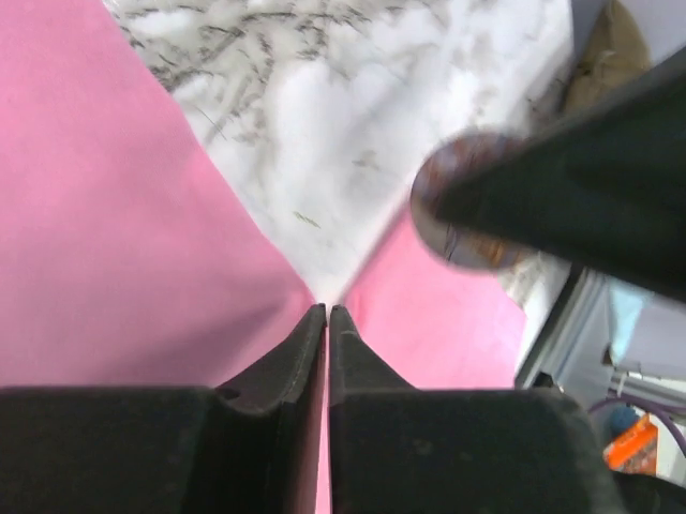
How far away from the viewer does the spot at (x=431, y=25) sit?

Depth: 0.200 meters.

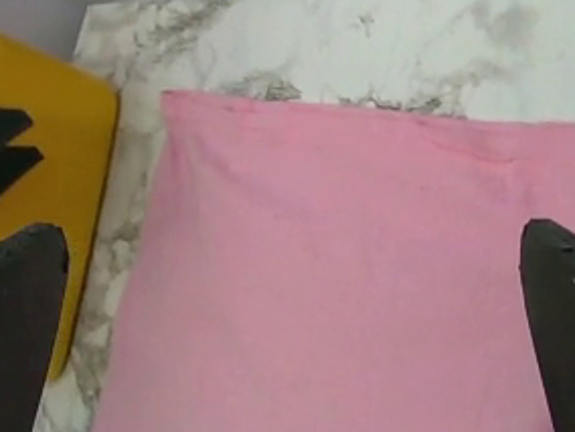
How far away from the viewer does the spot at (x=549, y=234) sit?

Depth: 0.131 meters.

